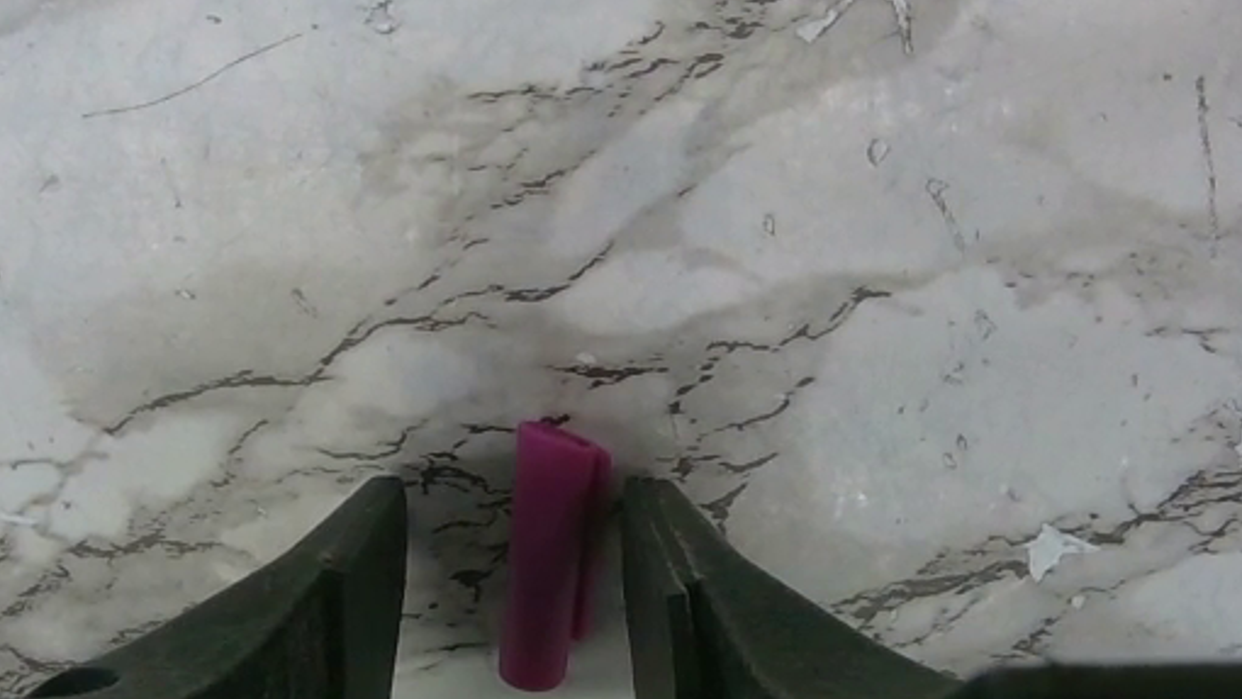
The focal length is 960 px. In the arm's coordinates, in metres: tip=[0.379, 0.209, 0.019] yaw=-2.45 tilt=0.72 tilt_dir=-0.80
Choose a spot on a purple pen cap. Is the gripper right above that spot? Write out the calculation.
Purple pen cap: pixel (563, 471)
Going straight down, the gripper lands at: (515, 497)
Offset right in the image ≈ 0.007 m
Offset up in the image ≈ 0.006 m
Image right, in the arm's axes = (cos(yaw), sin(yaw)) = (cos(-2.45), sin(-2.45)) = (-0.770, -0.638)
Image up, in the arm's axes = (-sin(yaw), cos(yaw)) = (0.638, -0.770)
Move = offset right * image right + offset up * image up = 0.007 * (-0.770, -0.638) + 0.006 * (0.638, -0.770) = (-0.002, -0.009) m
New position = tip + move = (0.379, 0.209) + (-0.002, -0.009) = (0.377, 0.200) m
Distance to move = sqrt((-0.002)^2 + (-0.009)^2) = 0.009 m
Lined up (within 0.02 m)? 0.009 < 0.02, so yes
